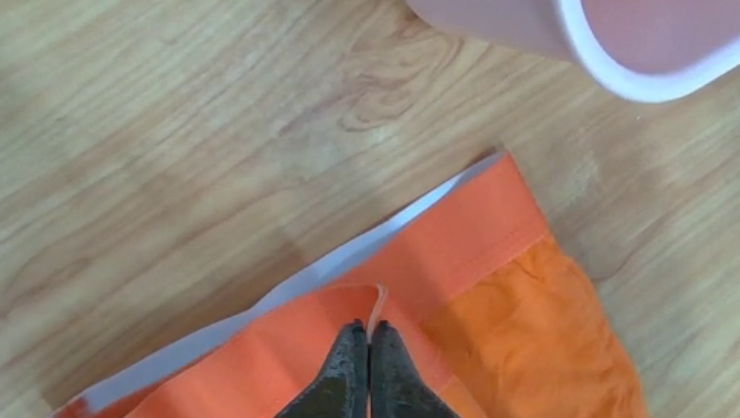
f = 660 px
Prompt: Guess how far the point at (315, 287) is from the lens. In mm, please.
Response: 205 millimetres

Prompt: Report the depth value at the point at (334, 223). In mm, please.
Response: 203 millimetres

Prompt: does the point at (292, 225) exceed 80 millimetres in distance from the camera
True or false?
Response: True

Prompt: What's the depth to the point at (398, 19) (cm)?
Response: 19.5 centimetres

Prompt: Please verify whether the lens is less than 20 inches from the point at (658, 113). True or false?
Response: True

